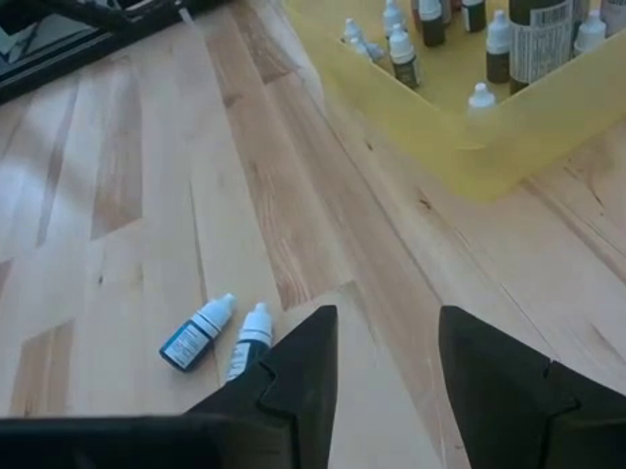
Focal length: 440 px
**If motion from the white cap seen at column 594, row 27's position to the small whitish food coloring bottle seen at column 404, row 60's position continued one more equal step, would it end up to the left or right of the small whitish food coloring bottle seen at column 404, row 60?**
left

**To keep a tool well away from the white cap seen at column 594, row 27, on which side of the small whitish food coloring bottle seen at column 404, row 60 should it wait, right or left in the image?**
left

